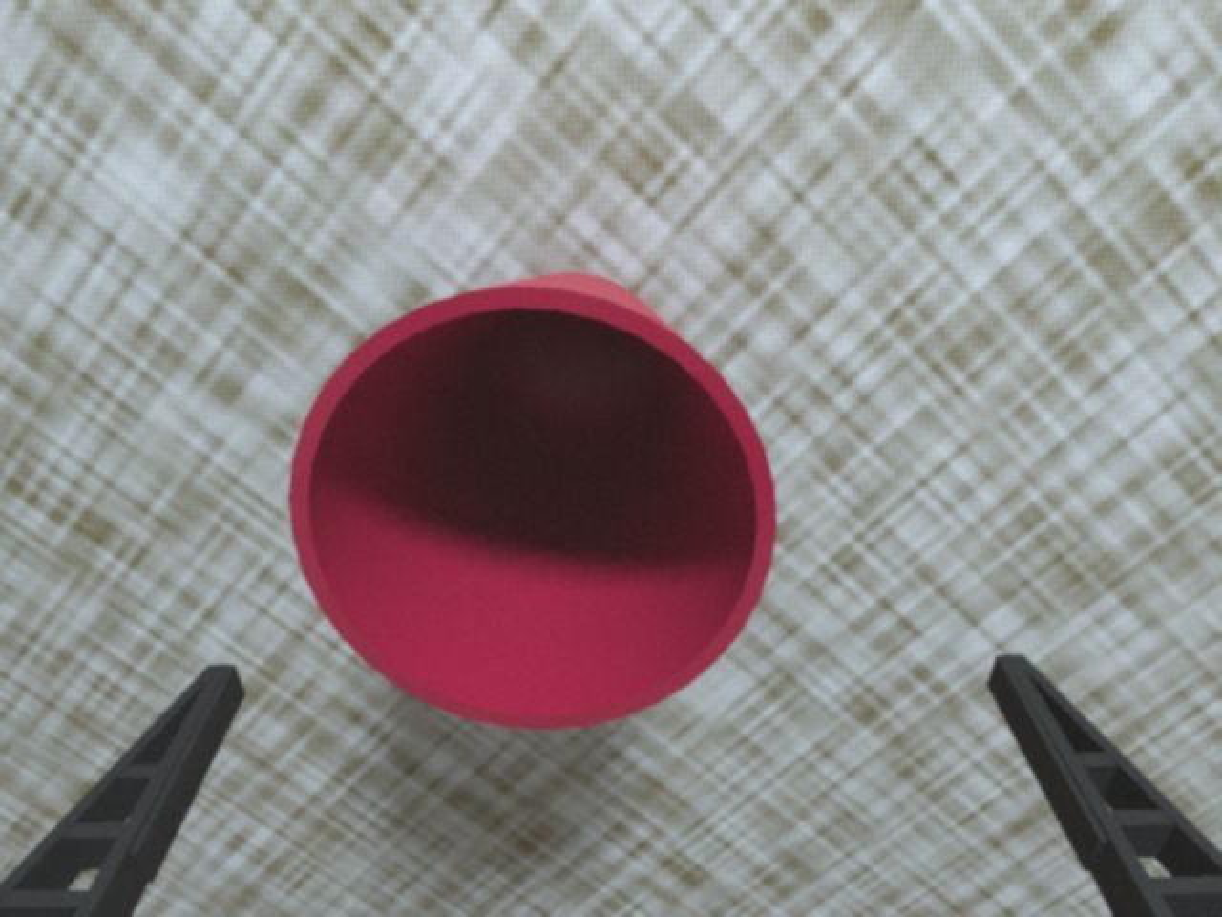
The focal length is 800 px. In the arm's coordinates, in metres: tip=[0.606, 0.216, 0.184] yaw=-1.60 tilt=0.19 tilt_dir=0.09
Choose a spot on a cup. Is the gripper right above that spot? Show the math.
Cup: pixel (533, 505)
Where the gripper would land: (622, 412)
Error right in the picture ≈ -0.022 m
Error up in the picture ≈ -0.015 m
Picture right, in the arm's axes = (cos(yaw), sin(yaw)) = (cos(-1.60), sin(-1.60)) = (-0.029, -1.000)
Picture up, in the arm's axes = (-sin(yaw), cos(yaw)) = (1.000, -0.029)
Move = error right × picture right + error up × picture up = -0.022 × (-0.029, -1.000) + (-0.015) × (1.000, -0.029) = (-0.014, 0.022) m
Target = tip + move = (0.606, 0.216) + (-0.014, 0.022) = (0.592, 0.238) m
Distance to move = √((-0.014)² + 0.022²) = 0.026 m
Lined up (within 0.02 m)? 0.026 ≥ 0.02, so no
